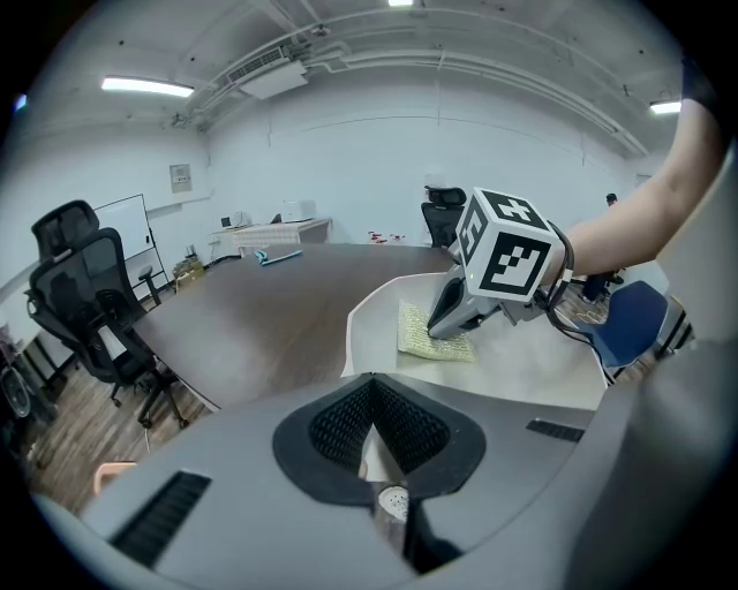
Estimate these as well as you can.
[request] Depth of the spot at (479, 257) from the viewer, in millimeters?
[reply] 124 mm.
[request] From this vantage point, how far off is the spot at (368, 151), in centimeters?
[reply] 220.3 cm.
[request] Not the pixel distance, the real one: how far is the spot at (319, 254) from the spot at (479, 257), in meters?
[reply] 0.703 m.
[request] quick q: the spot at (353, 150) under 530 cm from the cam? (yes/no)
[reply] Yes.
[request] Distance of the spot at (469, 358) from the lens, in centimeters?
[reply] 23.6 cm.
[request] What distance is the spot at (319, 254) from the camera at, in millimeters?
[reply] 737 mm.
